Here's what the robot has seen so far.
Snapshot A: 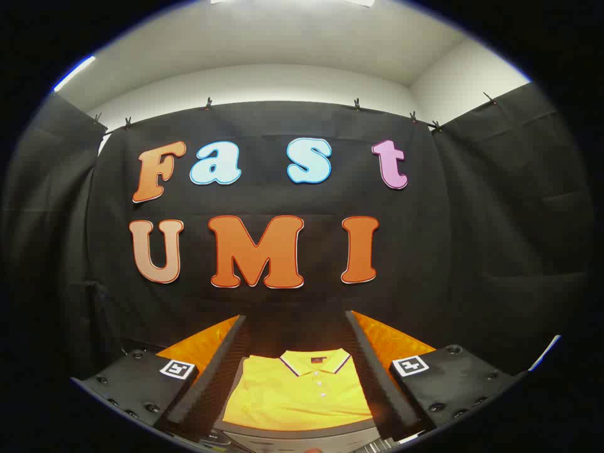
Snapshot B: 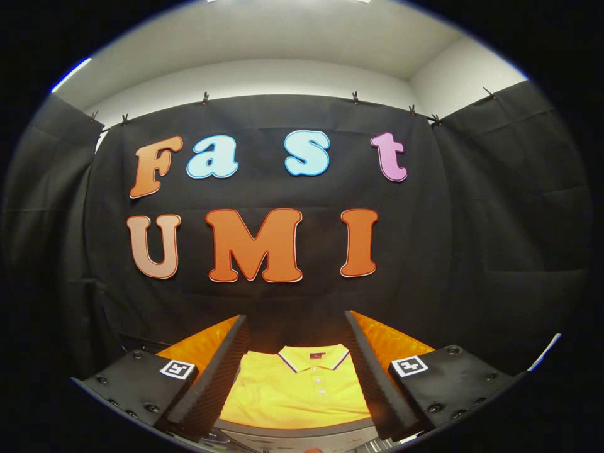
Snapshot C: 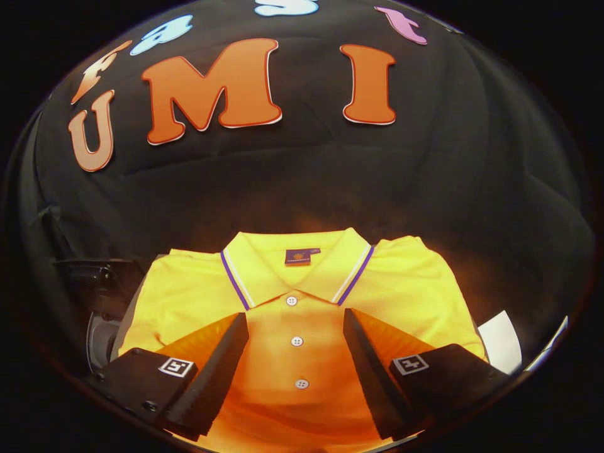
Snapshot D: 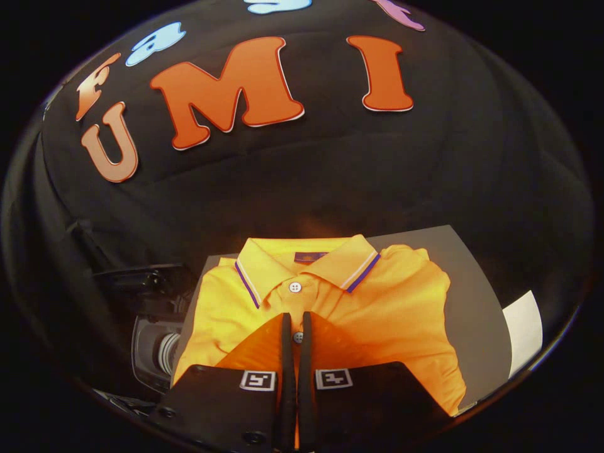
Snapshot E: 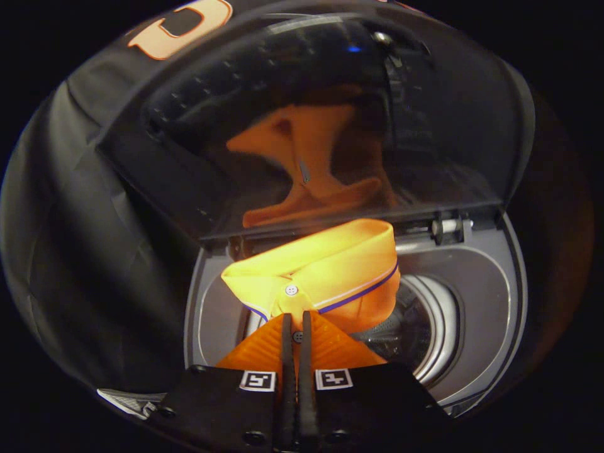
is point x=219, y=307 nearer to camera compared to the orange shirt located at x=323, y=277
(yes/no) no
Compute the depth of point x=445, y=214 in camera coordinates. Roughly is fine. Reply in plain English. Close to 15 centimetres.
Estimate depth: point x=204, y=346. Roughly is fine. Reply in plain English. About 18 centimetres from the camera.
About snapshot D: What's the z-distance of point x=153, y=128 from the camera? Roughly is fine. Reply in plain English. About 38 centimetres.
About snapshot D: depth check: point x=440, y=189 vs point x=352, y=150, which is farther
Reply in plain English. Point x=440, y=189 lies farther out.
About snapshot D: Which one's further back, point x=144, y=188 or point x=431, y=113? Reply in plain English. My answer is point x=144, y=188.
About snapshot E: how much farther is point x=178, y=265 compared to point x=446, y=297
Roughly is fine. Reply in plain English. About 43 centimetres further away.
